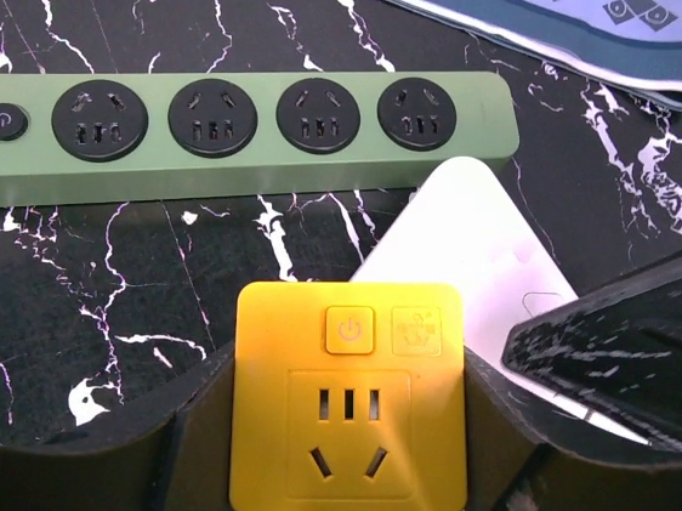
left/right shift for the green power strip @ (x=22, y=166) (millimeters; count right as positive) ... -132
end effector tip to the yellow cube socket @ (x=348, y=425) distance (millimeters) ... 36
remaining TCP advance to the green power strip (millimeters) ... 75
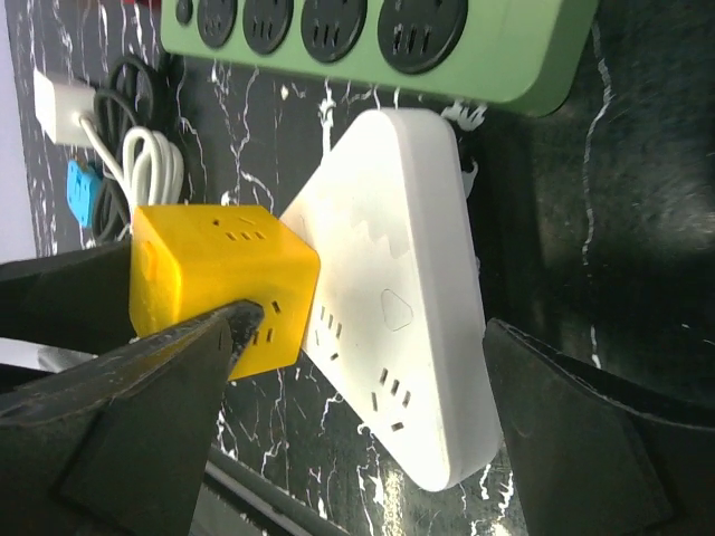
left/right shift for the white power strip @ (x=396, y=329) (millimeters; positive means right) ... 14
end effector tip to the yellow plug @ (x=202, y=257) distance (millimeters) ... 61
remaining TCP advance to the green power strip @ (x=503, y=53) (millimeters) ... 58
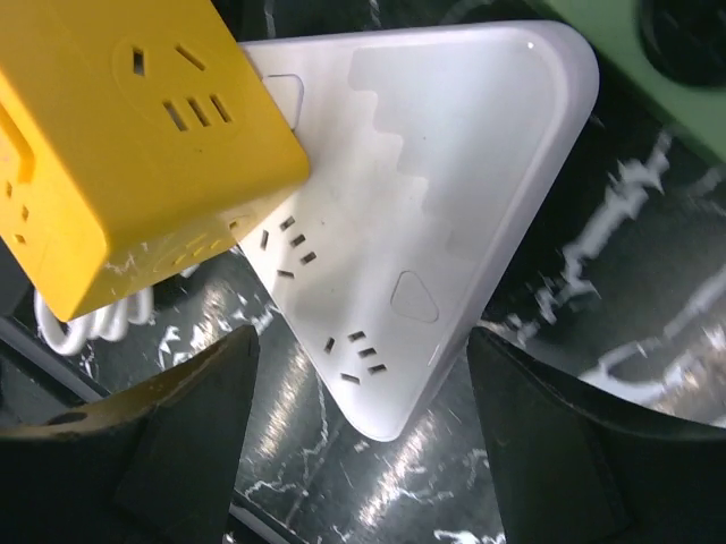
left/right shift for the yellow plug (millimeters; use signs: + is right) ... -51
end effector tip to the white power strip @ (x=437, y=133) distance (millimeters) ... 70
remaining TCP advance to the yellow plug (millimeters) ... 12
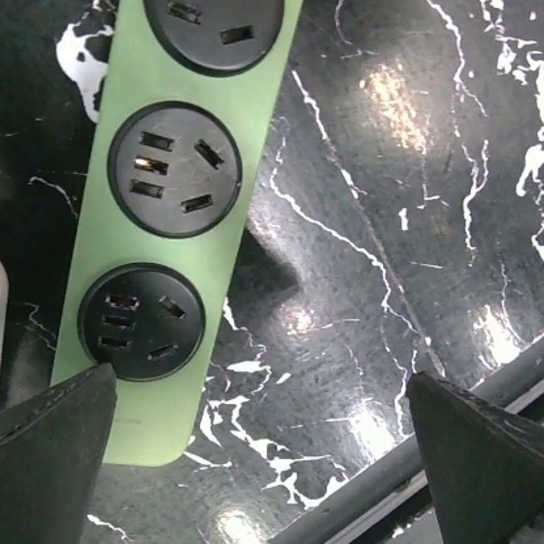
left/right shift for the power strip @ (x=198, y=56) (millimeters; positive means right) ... -17
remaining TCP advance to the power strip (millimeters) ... 53
